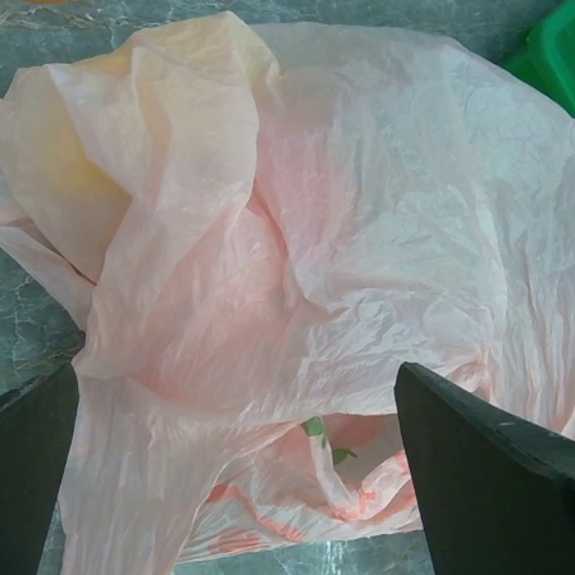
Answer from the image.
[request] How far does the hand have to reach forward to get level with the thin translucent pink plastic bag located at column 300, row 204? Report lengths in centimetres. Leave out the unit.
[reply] 8.0
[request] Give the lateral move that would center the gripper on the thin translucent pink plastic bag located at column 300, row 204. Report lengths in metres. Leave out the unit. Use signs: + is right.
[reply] +0.023
